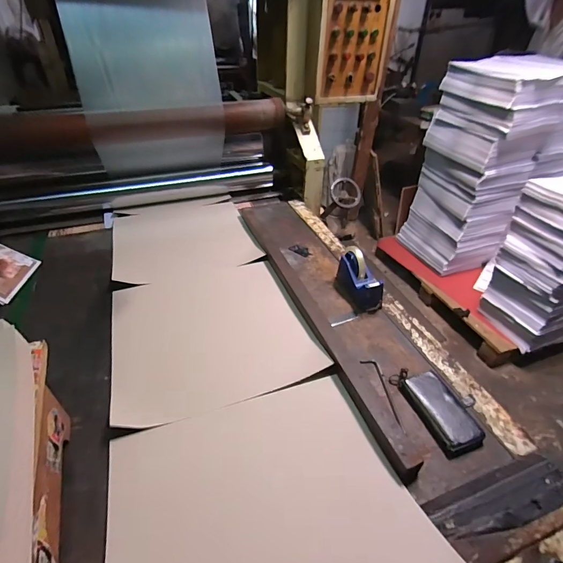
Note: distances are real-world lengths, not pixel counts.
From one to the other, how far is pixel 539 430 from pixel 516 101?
144.8cm

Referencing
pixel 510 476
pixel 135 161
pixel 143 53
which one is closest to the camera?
pixel 510 476

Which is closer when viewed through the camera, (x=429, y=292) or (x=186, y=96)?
(x=186, y=96)

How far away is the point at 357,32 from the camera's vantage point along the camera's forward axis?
123.7 centimetres

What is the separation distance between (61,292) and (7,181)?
551 mm

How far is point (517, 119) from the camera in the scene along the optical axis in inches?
62.13

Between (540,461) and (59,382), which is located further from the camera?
(59,382)

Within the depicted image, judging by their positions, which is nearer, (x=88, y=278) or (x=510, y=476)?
(x=510, y=476)

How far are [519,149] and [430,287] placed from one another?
0.846m

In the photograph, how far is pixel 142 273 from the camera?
1.029 meters

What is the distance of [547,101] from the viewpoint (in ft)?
5.180

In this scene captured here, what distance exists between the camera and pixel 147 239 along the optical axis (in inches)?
45.86

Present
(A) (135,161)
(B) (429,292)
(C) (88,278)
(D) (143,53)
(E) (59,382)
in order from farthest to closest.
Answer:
(B) (429,292) → (A) (135,161) → (D) (143,53) → (C) (88,278) → (E) (59,382)

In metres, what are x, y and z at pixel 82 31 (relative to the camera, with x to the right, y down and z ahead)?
(-0.586, -0.737, 1.020)

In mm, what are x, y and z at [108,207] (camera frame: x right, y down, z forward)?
(-653, -278, 1301)

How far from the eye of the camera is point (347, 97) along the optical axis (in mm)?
1384

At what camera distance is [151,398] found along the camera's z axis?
726 mm

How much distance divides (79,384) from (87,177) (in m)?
0.820

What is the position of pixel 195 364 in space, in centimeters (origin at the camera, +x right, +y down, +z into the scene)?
(-20.5, 20.0, 82.9)

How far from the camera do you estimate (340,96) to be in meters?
1.362

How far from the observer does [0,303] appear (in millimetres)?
900

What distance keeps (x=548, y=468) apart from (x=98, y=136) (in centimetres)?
142.1

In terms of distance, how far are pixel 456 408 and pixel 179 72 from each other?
1.282 metres
